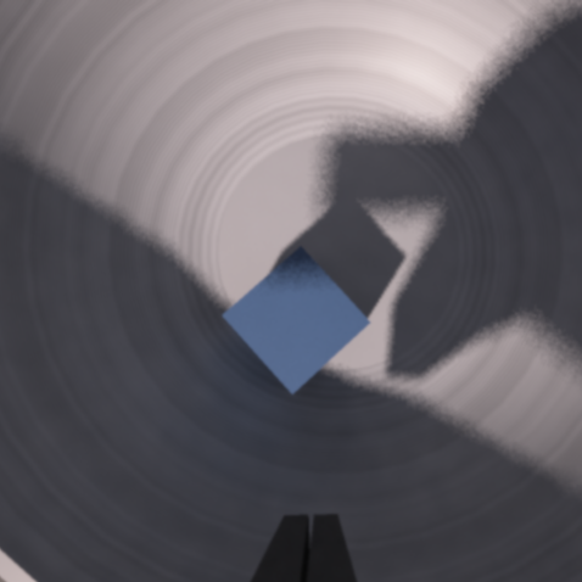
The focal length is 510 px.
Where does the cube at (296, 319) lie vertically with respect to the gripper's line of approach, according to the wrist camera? up by 35mm
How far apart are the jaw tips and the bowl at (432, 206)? approx. 100mm
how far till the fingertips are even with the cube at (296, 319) approx. 35mm
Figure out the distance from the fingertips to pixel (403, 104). approx. 122mm
